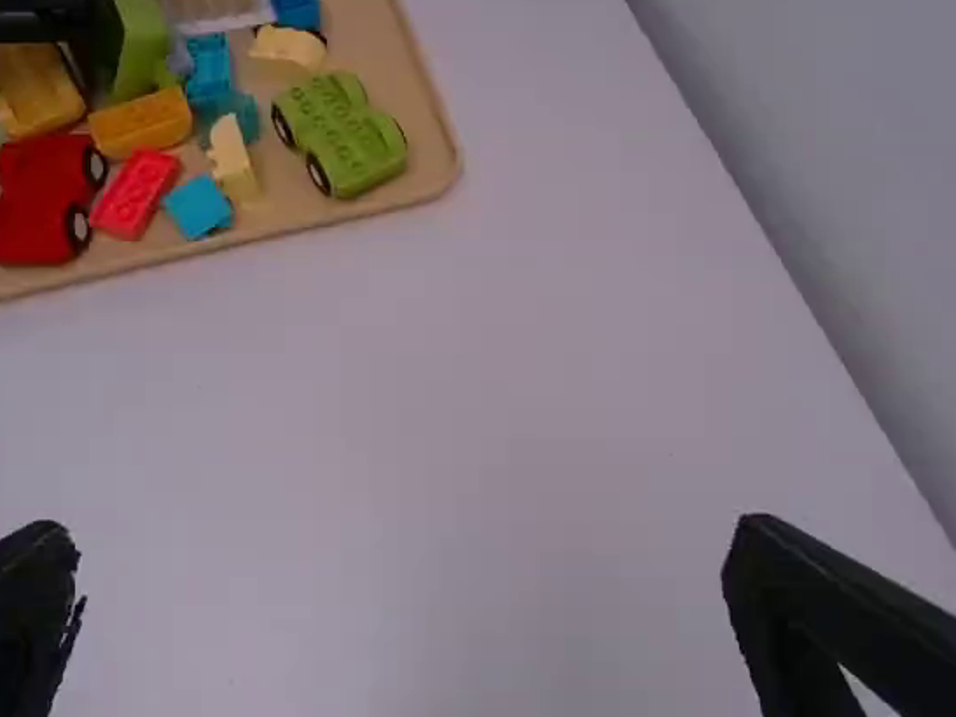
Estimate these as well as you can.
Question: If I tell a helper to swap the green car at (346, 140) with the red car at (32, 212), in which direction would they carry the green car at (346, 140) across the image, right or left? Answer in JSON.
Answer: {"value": "left"}

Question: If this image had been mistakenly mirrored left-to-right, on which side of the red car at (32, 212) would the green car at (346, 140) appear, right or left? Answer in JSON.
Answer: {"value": "left"}

